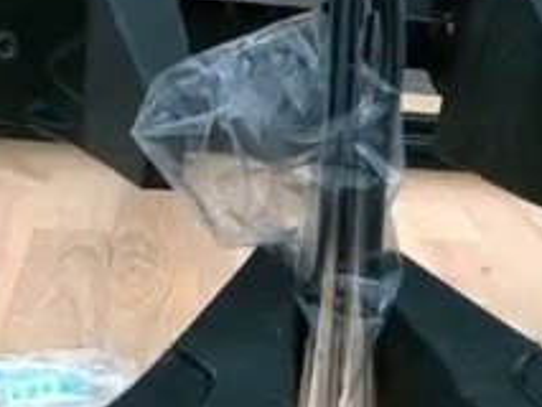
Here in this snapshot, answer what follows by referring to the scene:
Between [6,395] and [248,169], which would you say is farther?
[6,395]

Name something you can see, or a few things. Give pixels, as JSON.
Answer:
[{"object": "crumpled clear wrapper", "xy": [339, 161]}]

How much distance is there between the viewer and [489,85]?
0.444ft

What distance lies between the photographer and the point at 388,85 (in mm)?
93

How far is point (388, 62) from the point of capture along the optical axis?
0.306 feet

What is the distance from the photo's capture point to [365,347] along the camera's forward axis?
93mm

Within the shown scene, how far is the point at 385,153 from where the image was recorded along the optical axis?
92 mm

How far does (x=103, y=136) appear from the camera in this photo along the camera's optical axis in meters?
0.111

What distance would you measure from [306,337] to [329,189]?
1.7cm

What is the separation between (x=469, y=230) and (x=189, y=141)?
0.460 meters

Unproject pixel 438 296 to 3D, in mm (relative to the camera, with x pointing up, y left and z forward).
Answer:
(-10, -18, 90)

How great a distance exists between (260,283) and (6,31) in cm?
7.9

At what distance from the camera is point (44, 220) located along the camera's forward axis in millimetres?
475

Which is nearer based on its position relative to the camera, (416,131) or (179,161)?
(179,161)

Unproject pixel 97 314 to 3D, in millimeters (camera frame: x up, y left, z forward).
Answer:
(-53, 84, 401)

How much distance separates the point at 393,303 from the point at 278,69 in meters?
0.030

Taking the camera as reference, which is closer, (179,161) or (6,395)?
(179,161)

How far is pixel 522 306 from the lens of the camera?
46.0 cm
